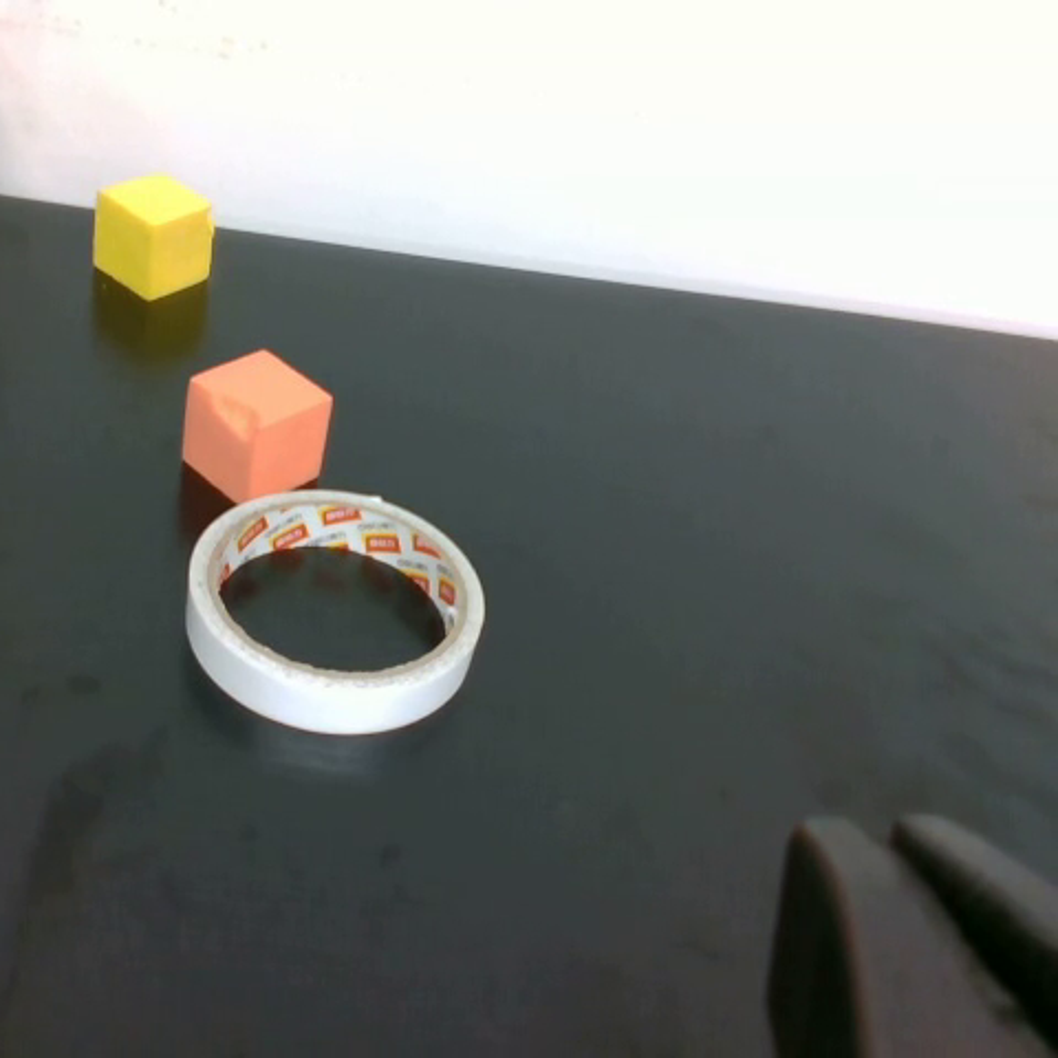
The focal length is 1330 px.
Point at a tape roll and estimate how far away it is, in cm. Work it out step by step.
Position in the image: (292, 693)
Edges: (188, 611), (483, 611)
Span in pixels = 483 - 188 = 295 px
True span ~ 9.0 cm
Distance from the camera = focal length * true span / span in pixels = 1330 * 9.0 / 295 = 40.6 cm
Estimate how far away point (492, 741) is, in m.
0.398
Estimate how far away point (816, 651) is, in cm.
45.5
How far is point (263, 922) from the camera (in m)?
0.338
